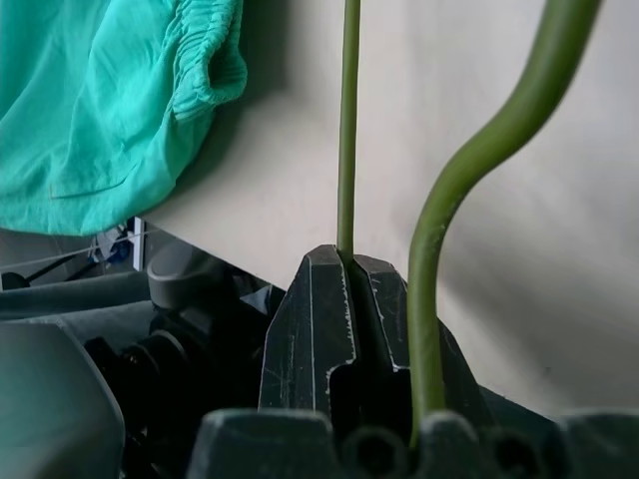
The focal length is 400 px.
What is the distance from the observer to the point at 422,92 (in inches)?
4.91

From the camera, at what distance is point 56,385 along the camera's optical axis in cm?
24.1

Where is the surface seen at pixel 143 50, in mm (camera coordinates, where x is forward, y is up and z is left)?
(172, 83, 77)

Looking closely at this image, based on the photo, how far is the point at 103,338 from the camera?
0.322m

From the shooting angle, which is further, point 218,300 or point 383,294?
point 218,300

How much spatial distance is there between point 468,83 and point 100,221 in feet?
0.676

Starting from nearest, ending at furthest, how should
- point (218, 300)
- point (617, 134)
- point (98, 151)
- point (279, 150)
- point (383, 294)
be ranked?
point (383, 294), point (617, 134), point (279, 150), point (98, 151), point (218, 300)

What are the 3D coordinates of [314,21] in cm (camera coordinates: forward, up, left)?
(14.2, 7.9, 0.1)

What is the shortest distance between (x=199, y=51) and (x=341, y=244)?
9.4 cm

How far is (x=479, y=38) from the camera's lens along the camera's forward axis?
4.44 inches

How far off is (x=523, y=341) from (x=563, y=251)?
0.092ft

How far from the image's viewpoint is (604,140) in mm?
98

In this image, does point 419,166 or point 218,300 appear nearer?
point 419,166

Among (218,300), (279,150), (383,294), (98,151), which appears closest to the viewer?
(383,294)

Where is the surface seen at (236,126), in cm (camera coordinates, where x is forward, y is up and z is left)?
(17.6, 5.0, 3.6)

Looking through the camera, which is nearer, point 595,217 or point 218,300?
point 595,217

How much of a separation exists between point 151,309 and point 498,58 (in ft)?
1.178

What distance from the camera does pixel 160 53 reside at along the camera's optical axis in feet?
0.544

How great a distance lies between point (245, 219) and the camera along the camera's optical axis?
0.180 metres

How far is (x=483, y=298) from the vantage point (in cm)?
11.9

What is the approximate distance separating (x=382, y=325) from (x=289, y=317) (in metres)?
0.017

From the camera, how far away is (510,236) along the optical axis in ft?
0.370

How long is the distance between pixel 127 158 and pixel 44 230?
10.5 centimetres
